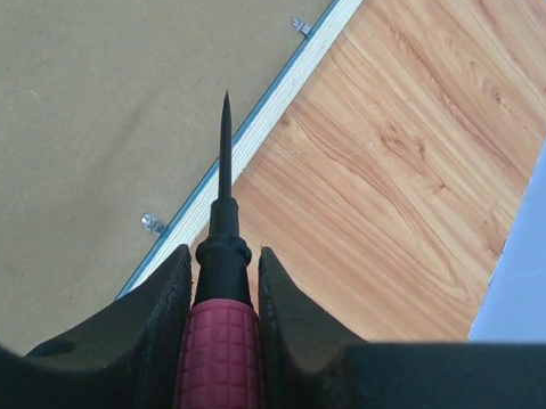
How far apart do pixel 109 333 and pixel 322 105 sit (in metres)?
0.311

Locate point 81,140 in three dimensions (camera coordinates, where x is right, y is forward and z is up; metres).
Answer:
(-0.108, 0.268, 0.036)

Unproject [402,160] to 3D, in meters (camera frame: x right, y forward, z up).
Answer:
(0.107, 0.414, 0.037)

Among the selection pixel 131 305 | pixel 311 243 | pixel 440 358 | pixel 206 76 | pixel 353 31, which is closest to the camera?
pixel 440 358

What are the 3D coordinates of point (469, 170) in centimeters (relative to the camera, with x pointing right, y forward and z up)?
(17.9, 45.8, 3.2)

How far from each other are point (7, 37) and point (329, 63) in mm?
225

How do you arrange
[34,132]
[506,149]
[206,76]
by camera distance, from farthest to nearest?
1. [506,149]
2. [206,76]
3. [34,132]

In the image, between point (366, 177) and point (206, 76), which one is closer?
point (206, 76)

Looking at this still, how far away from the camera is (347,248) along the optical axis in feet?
1.240

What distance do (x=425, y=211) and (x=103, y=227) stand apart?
0.272 meters

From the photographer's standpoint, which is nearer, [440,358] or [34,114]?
[440,358]

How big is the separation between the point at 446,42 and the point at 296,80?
0.178 meters

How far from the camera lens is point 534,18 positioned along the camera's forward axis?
1.724 ft

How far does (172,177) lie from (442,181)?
25.2cm

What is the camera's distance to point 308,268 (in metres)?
0.358

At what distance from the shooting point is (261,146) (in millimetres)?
340

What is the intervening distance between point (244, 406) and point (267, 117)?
10.22 inches

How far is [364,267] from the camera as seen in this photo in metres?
0.386

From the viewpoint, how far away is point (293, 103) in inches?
14.01

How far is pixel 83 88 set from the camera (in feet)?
0.883

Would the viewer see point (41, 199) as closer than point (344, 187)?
Yes

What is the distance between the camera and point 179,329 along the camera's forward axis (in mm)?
114

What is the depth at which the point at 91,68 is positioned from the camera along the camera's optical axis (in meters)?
0.272
